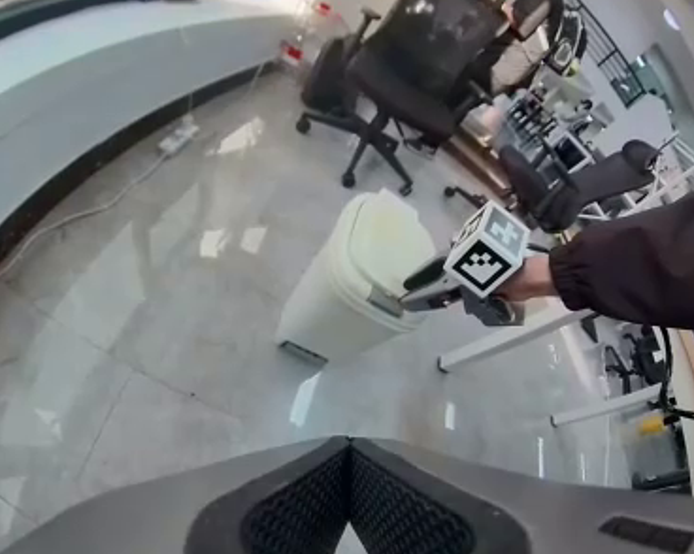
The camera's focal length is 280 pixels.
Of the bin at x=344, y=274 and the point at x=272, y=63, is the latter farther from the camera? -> Yes.
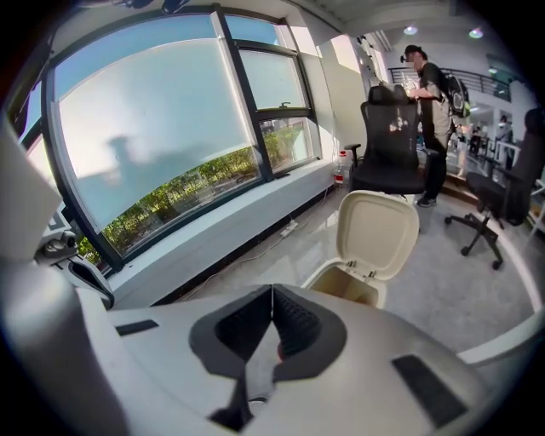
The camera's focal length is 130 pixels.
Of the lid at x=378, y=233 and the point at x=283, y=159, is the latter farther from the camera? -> Yes.
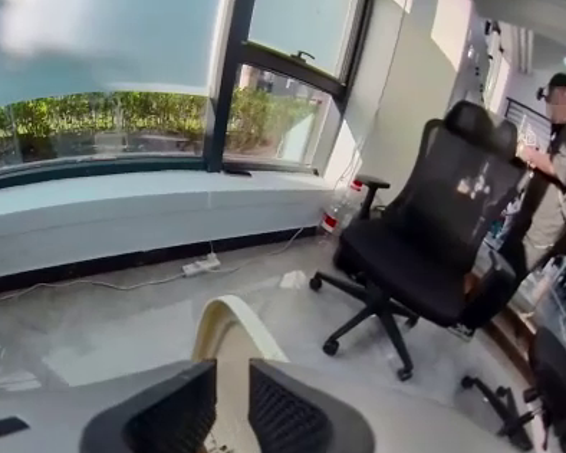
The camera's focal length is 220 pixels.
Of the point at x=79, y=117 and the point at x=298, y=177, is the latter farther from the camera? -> Yes.
